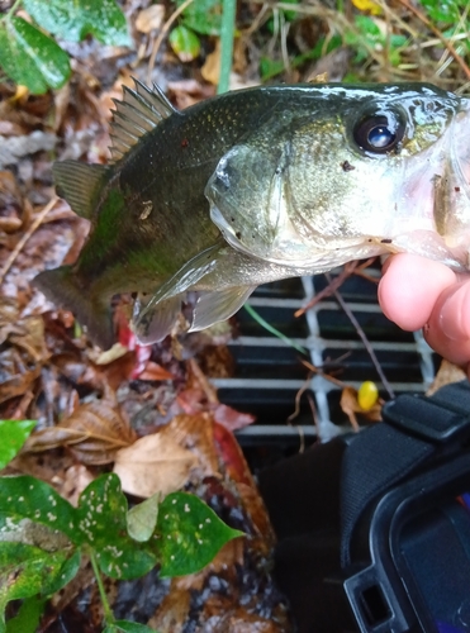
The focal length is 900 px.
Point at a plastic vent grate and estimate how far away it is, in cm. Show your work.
Location: (324, 350)
Opposite edges: (215, 385), (418, 332)
Size in pixels = √((418 - 215)² + (385 - 332)²) = 210 px
Physical size ≈ 17.7 cm
Distance = focal length × physical size / size in pixels = 900 × 17.7 / 210 = 75.9 cm
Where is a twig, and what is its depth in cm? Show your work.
Location: (365, 342)
Opposite edges: (328, 275), (394, 396)
Size in pixels = √((394 - 328)² + (396 - 275)²) = 138 px
Physical size ≈ 11.5 cm
Distance = focal length × physical size / size in pixels = 900 × 11.5 / 138 = 75.0 cm
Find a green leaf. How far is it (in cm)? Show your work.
Location: (110, 529)
Opposite edges: (91, 482), (131, 577)
Size in pixels = √((131 - 91)² + (577 - 482)²) = 103 px
Physical size ≈ 6.3 cm
Distance = focal length × physical size / size in pixels = 900 × 6.3 / 103 = 55.0 cm
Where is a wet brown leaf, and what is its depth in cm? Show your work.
Location: (86, 434)
Opposite edges: (25, 442), (132, 429)
Size in pixels = √((132 - 25)² + (442 - 429)²) = 108 px
Physical size ≈ 7.8 cm
Distance = focal length × physical size / size in pixels = 900 × 7.8 / 108 = 65.0 cm
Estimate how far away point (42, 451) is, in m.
0.651
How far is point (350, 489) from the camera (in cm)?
54.5
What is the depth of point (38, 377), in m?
0.674
